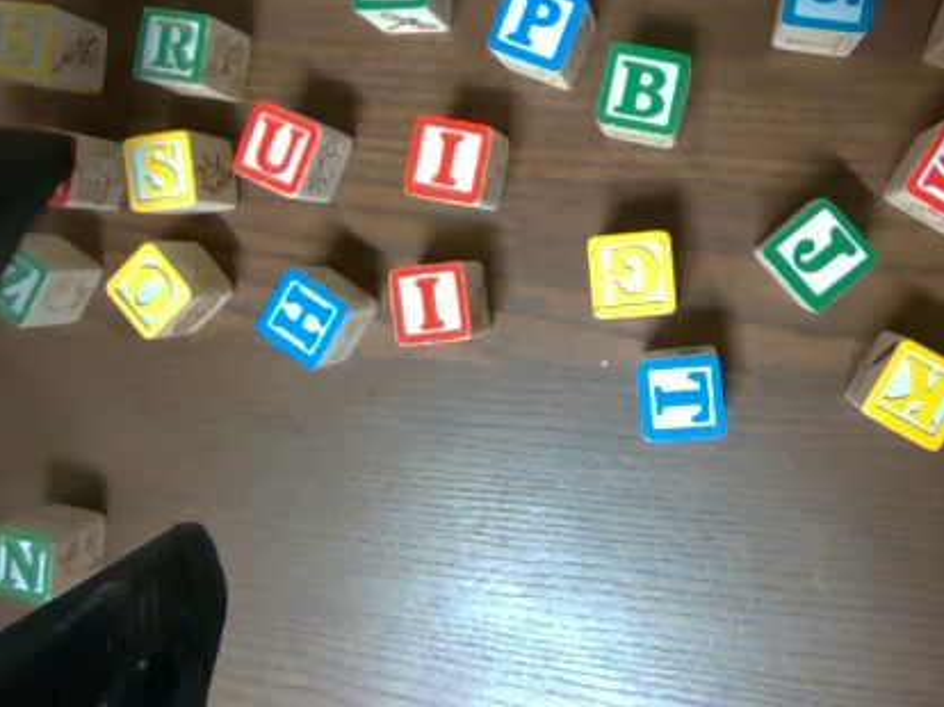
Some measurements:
Q: tcp to the yellow-faced cube at x=630, y=258 along the approach axis, how far
Report lengths in cm.
A: 17.9 cm.
Q: Find the left/right offset of the yellow-faced cube at x=630, y=258 relative to the tips of the gripper. Report lengths in cm.
A: Right: 1.9 cm.
Q: Verify: TCP axis passes within 2.1 cm of the green-edged cube at x=650, y=71. Answer yes or no.
A: No.
Q: How much approach distance remains between the fingertips and the green-edged cube at x=650, y=71 (cm)?
A: 20.3 cm.
